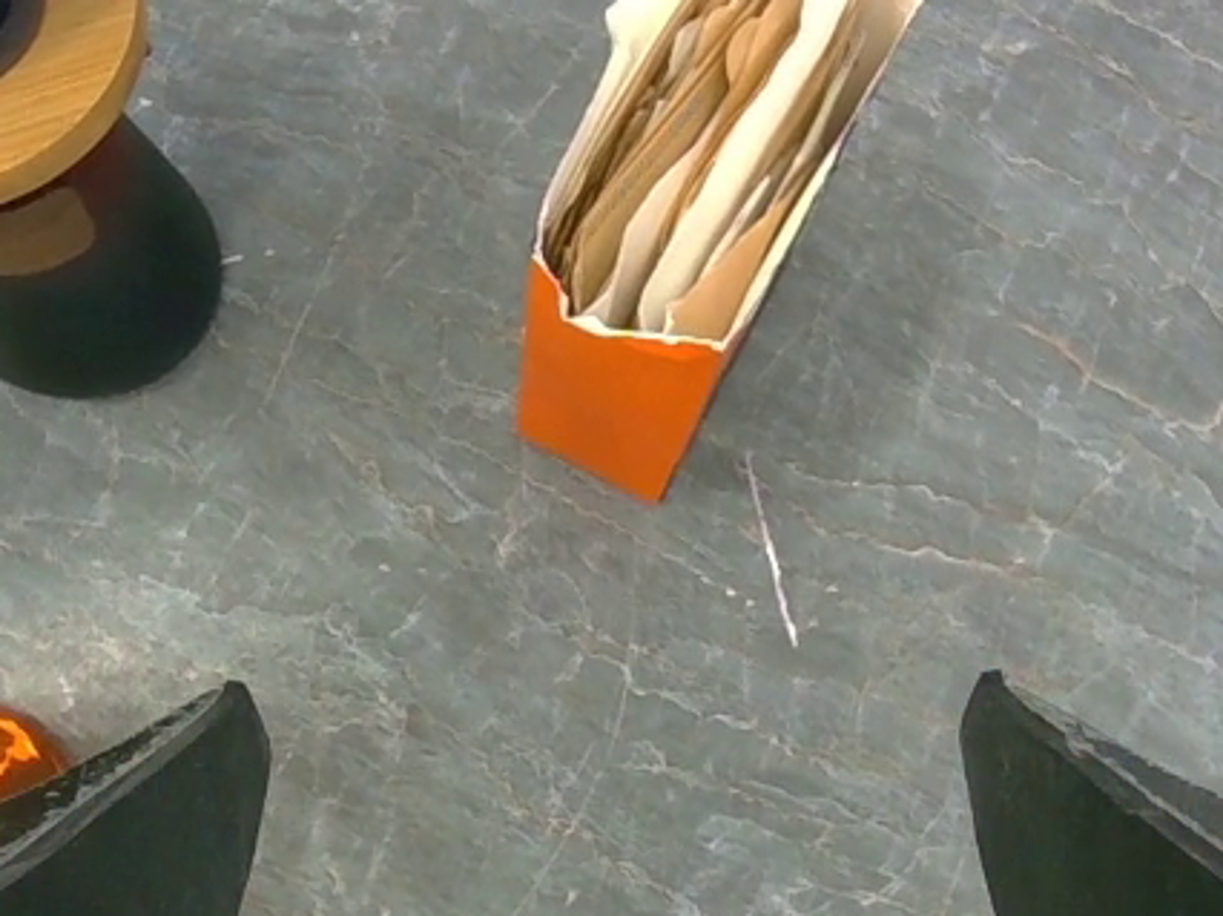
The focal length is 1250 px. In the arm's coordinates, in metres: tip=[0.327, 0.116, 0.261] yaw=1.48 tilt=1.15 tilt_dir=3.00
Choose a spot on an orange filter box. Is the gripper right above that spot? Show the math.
Orange filter box: at (762, 21)
Spot straight below the gripper: (521, 832)
Gap right in the image ≈ 0.051 m
Gap up in the image ≈ 0.200 m
Image right, in the arm's axes = (cos(yaw), sin(yaw)) = (cos(1.48), sin(1.48)) = (0.091, 0.996)
Image up, in the arm's axes = (-sin(yaw), cos(yaw)) = (-0.996, 0.091)
Move = gap right · image right + gap up · image up = 0.051 · (0.091, 0.996) + 0.200 · (-0.996, 0.091) = (-0.195, 0.069) m
New position = tip + move = (0.327, 0.116) + (-0.195, 0.069) = (0.132, 0.185) m
Length of the move = √((-0.195)² + 0.069²) = 0.207 m
Lined up (within 0.02 m)? 0.207 ≥ 0.02, so no
